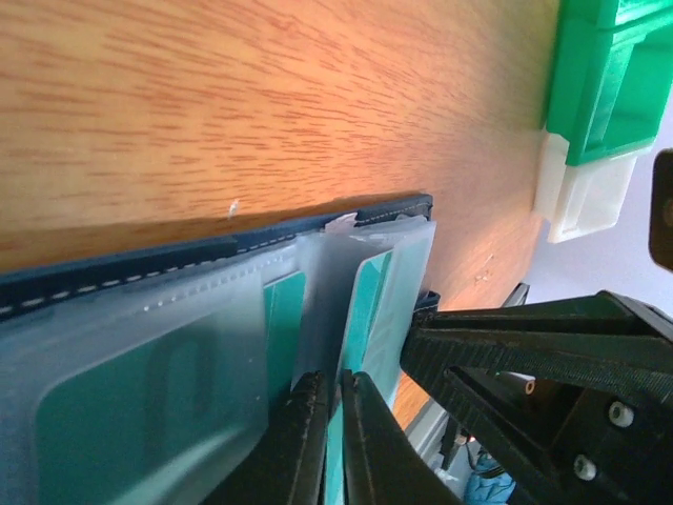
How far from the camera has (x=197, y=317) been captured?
6.1cm

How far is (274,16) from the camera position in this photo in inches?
2.71

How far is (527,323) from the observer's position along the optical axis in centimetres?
14.4

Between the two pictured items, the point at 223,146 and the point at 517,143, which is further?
the point at 517,143

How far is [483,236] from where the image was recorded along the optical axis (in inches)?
10.41

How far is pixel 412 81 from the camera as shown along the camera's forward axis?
0.12m

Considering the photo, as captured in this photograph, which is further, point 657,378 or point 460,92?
point 460,92

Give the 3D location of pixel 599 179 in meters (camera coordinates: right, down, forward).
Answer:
(0.240, -0.063, 0.367)

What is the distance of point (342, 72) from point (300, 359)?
6.3 cm

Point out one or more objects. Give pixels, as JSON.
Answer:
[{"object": "clear plastic sleeve", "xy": [317, 285]}]

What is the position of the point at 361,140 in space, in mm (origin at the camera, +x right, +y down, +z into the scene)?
(7, -27, 104)

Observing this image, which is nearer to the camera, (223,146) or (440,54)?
(223,146)

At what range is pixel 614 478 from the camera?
0.12 meters

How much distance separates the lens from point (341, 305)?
9.5cm

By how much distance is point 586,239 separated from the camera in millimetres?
615

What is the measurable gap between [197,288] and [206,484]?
37 mm

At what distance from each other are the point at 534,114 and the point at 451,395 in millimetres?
238
